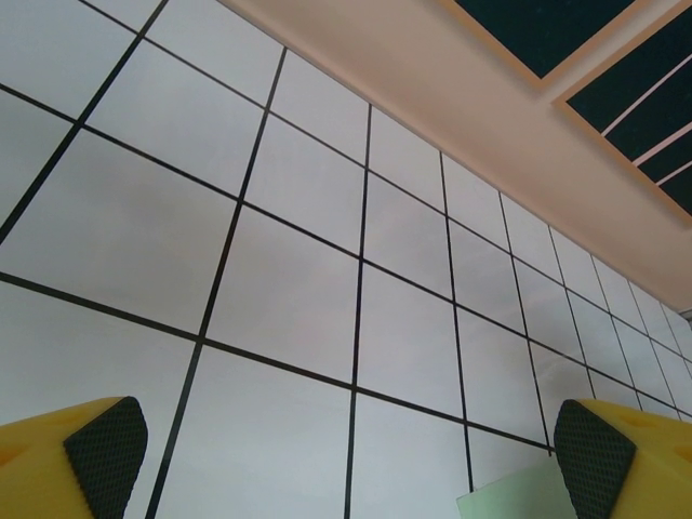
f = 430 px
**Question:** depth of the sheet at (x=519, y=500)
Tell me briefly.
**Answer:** Approximately 30.5 centimeters.

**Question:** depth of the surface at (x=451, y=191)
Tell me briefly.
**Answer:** Approximately 45.4 centimeters.

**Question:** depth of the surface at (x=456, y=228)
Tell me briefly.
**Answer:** Approximately 42.6 centimeters.

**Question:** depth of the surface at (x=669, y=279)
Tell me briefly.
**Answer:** Approximately 70.6 centimeters.

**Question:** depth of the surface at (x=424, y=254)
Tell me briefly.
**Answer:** Approximately 37.4 centimeters.

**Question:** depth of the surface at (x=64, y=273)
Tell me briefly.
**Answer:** Approximately 20.1 centimeters.

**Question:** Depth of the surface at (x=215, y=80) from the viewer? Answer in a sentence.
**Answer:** The depth is 32.3 centimeters.

